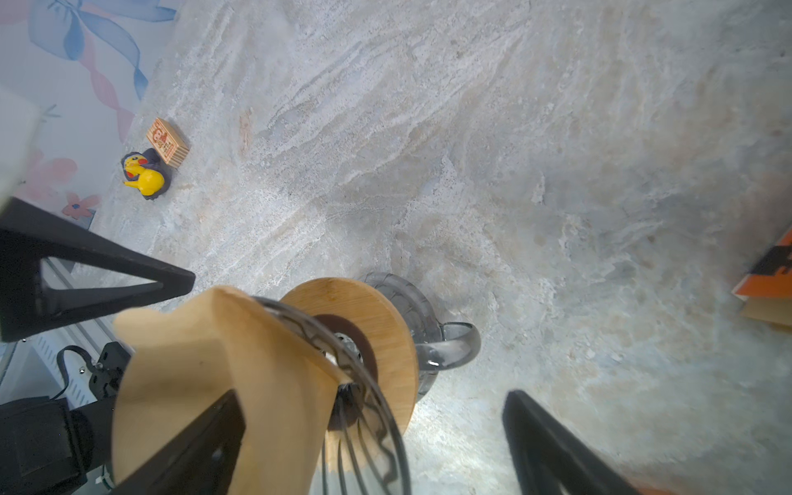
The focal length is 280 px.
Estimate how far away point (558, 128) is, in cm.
22.5
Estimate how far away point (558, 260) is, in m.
0.219
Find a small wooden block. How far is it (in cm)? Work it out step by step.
Location: (169, 145)
Opposite edges: (153, 124), (181, 161)
Size in the image = sqrt((181 - 153)^2 + (161 - 124)^2) = 46 px
Actual size ≈ 6.2 cm
Depth = focal length * actual size / size in the image = 280 * 6.2 / 46 = 37.7 cm
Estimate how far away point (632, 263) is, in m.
0.204
